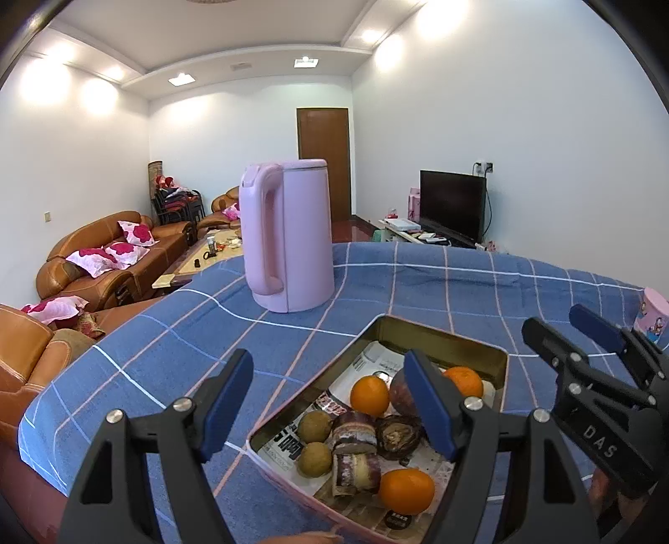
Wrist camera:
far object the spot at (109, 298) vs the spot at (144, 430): The spot at (109, 298)
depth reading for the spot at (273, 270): 34.0 centimetres
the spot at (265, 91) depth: 319.6 centimetres
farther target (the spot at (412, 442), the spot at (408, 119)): The spot at (408, 119)
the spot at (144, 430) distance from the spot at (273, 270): 29.2 centimetres
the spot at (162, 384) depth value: 21.7 centimetres
